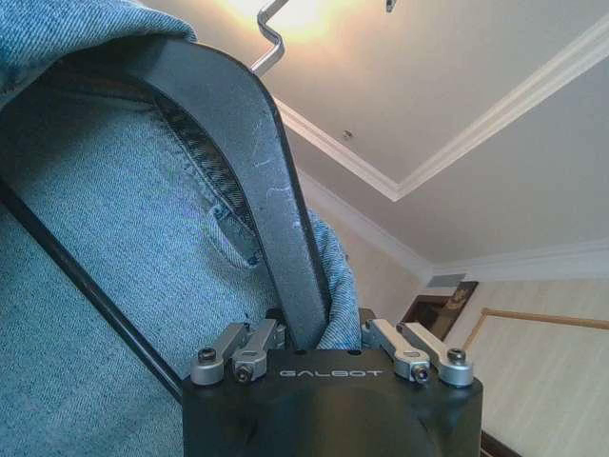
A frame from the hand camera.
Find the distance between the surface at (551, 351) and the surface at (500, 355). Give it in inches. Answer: around 15.7 inches
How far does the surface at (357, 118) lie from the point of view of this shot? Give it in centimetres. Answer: around 299.0 centimetres
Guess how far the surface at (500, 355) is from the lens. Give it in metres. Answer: around 2.437 metres
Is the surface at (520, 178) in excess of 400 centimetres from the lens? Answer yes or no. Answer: no
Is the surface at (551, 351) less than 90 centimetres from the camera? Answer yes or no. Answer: no
